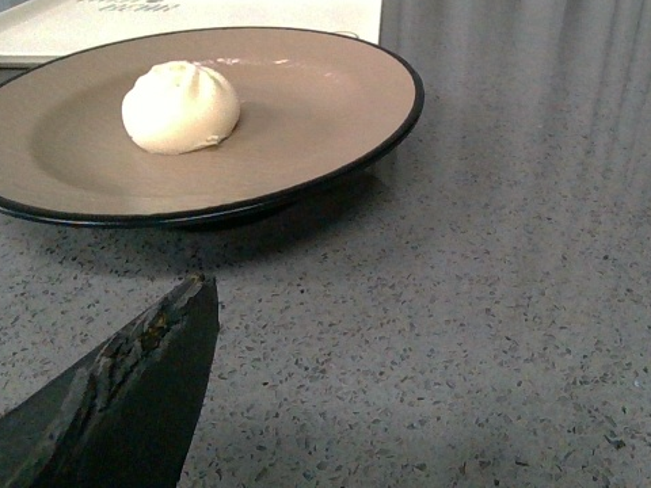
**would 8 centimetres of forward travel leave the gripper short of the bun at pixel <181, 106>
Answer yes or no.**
yes

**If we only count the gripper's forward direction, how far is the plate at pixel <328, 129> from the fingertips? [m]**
It's 0.189 metres.

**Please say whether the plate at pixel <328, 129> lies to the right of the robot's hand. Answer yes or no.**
no

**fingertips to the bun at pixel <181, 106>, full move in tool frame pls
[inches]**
Using the gripper's own axes, the move from the fingertips to the bun at pixel <181, 106> is 4.2 inches to the left, 1.4 inches down and 6.5 inches forward.

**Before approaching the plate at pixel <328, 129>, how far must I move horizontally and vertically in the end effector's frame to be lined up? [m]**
The gripper should go 0.037 metres to the left and 0.059 metres down.

